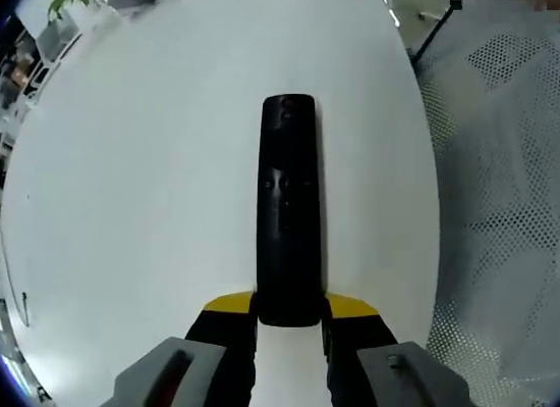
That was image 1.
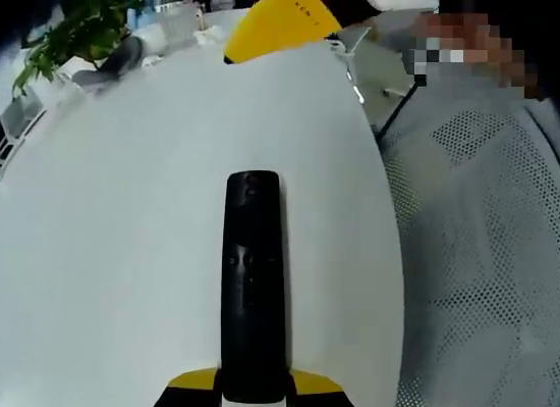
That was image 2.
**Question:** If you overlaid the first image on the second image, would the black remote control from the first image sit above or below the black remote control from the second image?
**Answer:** Above

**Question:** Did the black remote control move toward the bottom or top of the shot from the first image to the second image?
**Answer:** Bottom

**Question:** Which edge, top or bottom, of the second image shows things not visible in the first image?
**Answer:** Top

